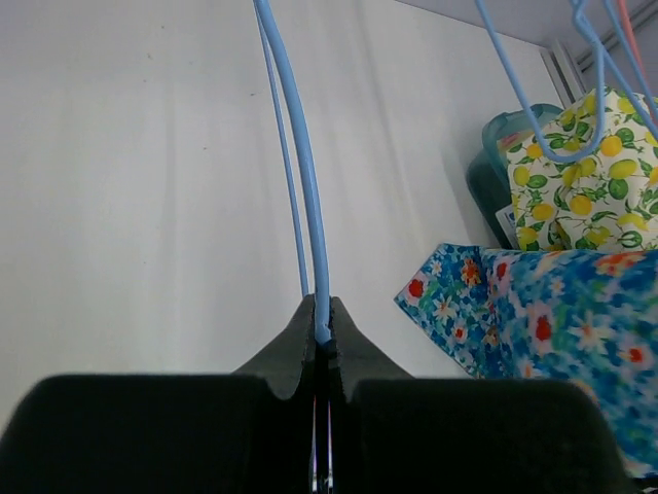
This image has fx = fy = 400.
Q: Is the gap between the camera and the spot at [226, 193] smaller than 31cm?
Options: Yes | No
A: No
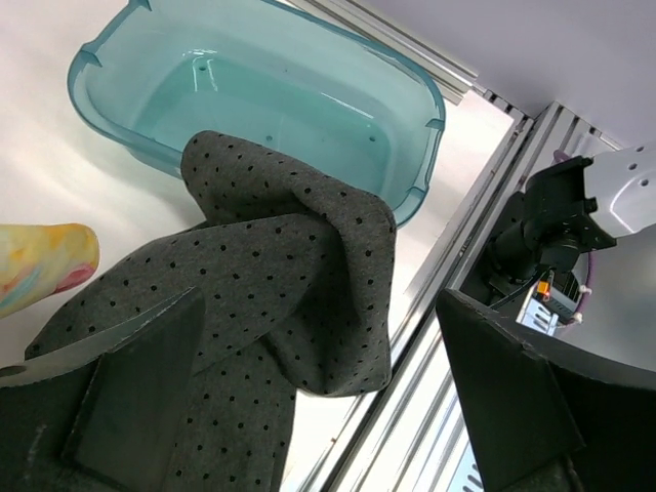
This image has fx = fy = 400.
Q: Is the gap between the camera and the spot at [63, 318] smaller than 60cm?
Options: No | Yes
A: Yes
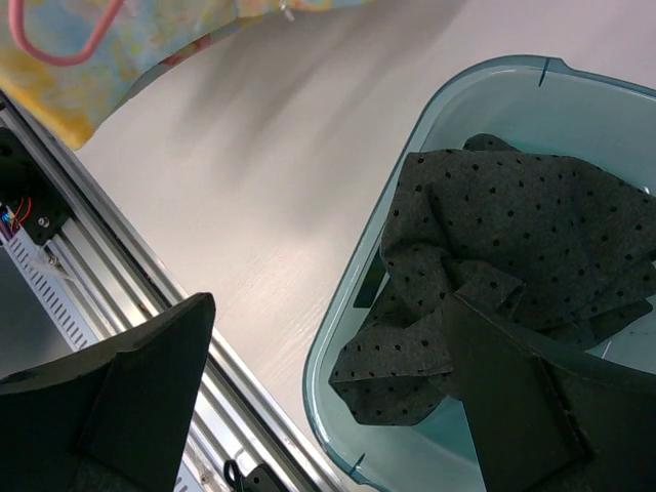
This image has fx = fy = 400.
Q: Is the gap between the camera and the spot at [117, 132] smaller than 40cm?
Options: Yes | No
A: No
